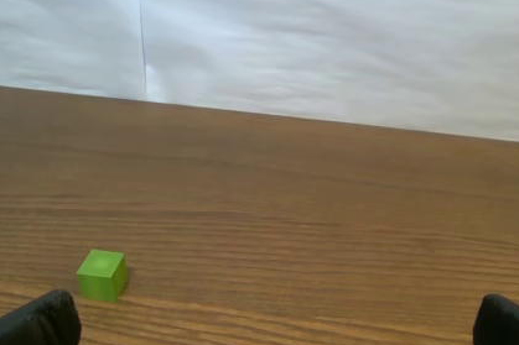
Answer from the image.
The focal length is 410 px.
Question: What would you say the width of the green cube is, in inches?
Answer: About 1.4 in.

Question: For this image, determine the depth of the green cube. [inches]
Answer: The depth is 11.5 in.

